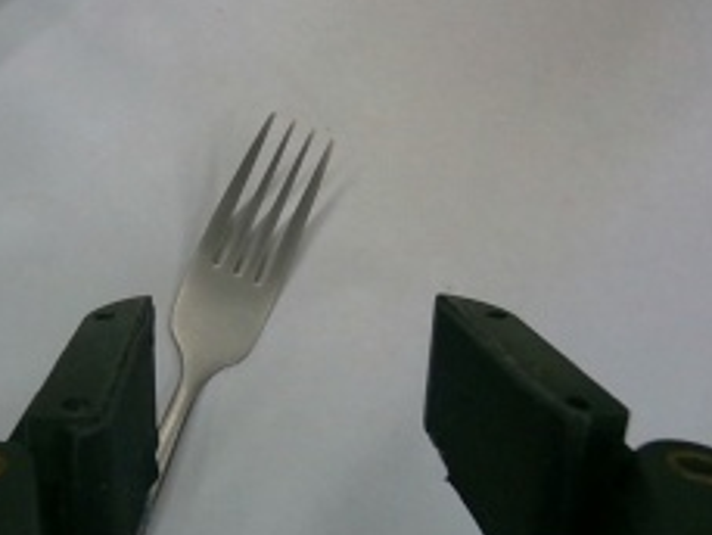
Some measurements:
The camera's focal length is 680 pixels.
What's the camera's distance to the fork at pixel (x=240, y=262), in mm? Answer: About 176 millimeters.
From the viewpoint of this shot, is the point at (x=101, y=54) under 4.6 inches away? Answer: No.
